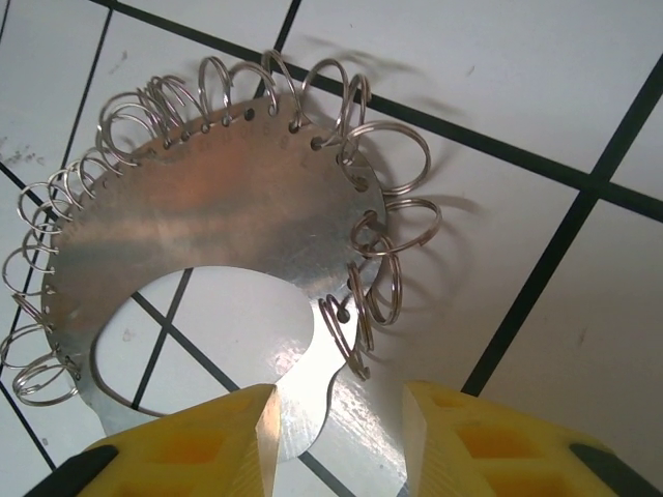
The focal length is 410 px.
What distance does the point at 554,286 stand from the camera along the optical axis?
90mm

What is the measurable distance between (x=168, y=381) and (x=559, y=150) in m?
0.145

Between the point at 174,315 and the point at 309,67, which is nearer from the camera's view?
the point at 309,67

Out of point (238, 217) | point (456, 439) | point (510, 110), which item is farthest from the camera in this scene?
point (238, 217)

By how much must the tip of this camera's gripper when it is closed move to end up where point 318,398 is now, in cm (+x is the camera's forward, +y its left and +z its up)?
(2.5, 0.6, -0.8)

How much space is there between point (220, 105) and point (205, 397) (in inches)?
4.01

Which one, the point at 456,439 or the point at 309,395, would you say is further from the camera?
the point at 309,395

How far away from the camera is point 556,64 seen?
0.299 feet

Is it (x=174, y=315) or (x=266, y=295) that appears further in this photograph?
(x=174, y=315)

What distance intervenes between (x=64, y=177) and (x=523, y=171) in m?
0.195

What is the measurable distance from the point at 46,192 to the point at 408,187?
18.6 cm

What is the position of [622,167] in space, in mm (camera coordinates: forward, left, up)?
(85, -61, 18)

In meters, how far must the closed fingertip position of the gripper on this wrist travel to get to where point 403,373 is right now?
0.022

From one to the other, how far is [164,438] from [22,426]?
193mm

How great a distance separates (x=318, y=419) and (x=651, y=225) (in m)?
0.094

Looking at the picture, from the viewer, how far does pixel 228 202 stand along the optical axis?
13.9cm

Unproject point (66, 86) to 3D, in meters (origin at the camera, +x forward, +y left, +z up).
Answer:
(0.193, 0.126, 0.079)

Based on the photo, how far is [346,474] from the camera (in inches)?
4.49

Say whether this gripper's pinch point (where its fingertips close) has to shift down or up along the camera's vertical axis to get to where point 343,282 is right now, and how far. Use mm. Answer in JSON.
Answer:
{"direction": "up", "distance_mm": 26}

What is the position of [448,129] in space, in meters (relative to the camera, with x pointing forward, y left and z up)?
(0.103, -0.030, 0.031)

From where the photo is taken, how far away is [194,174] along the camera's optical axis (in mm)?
147

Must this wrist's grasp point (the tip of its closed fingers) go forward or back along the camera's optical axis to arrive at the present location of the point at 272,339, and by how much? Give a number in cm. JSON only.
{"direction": "forward", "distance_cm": 3.4}

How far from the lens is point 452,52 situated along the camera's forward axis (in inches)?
4.06

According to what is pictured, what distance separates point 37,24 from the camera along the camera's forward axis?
0.683ft

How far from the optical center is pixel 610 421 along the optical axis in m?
0.084

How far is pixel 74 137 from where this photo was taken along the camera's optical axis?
18.9 centimetres

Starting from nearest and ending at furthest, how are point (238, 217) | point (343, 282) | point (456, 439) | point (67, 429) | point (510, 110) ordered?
point (456, 439) < point (510, 110) < point (343, 282) < point (238, 217) < point (67, 429)
